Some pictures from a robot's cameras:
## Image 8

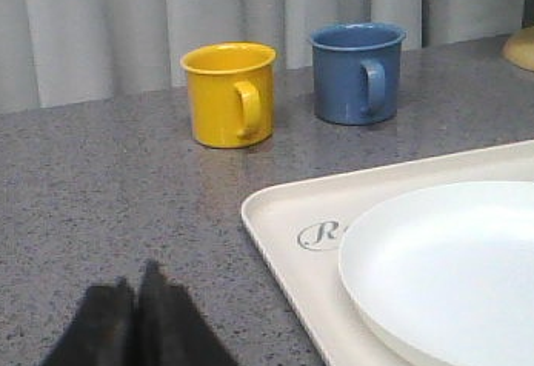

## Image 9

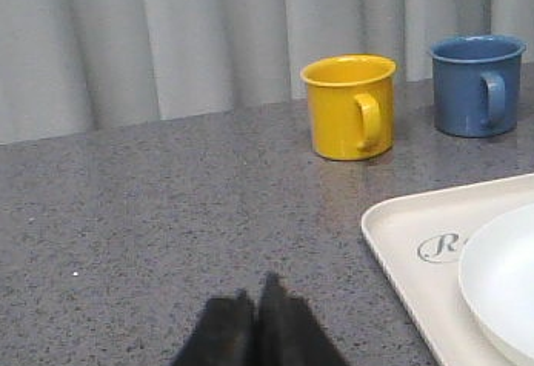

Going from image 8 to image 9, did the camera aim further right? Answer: No.
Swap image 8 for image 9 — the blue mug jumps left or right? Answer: Right.
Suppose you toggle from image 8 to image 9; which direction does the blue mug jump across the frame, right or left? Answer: Right.
